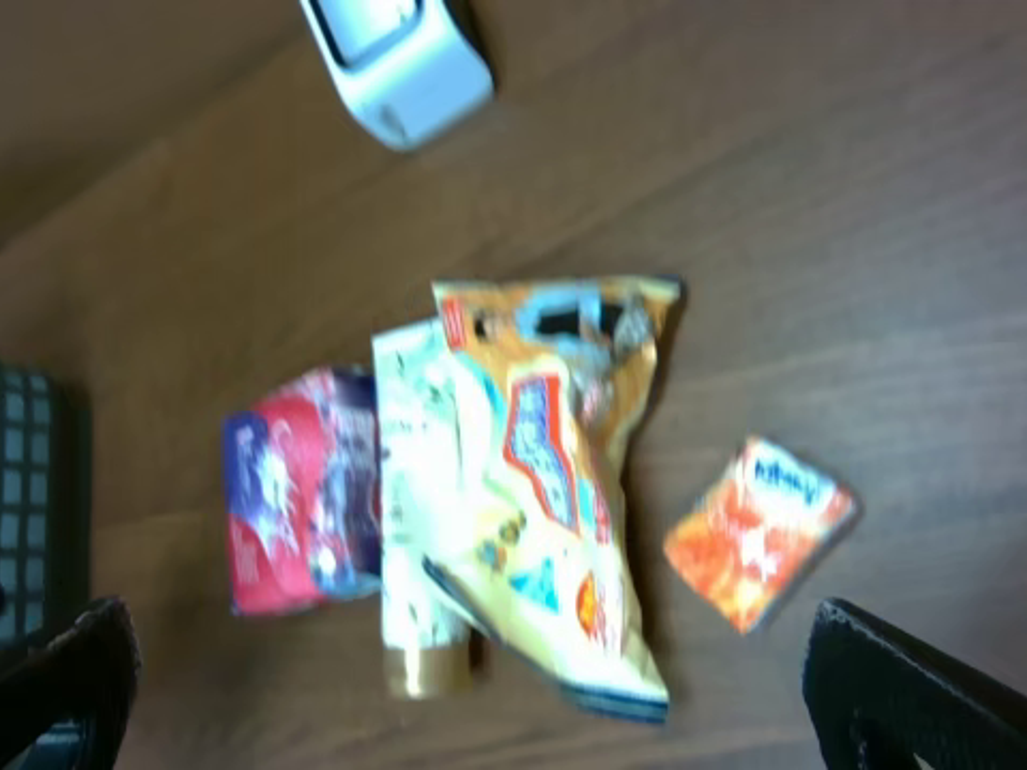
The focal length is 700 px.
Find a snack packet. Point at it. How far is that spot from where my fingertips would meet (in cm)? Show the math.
Where the fingertips would meet: at (465, 637), depth ≈ 9.5 cm
Snack packet: at (775, 510), depth ≈ 29.6 cm
Ahead = object depth - fingertip depth = 29.6 - 9.5 = 20.1 cm
Right of the fingertips ≈ 13.2 cm
Down from the fingertips ≈ 2.0 cm
Straight-line distance = sqrt(ahead^2 + right^2 + down^2) = sqrt(20.1^2 + 13.2^2 + 2.0^2) = 24.1 cm
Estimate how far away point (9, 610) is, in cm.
56.0
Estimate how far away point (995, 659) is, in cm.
27.1
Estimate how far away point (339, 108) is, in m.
0.538
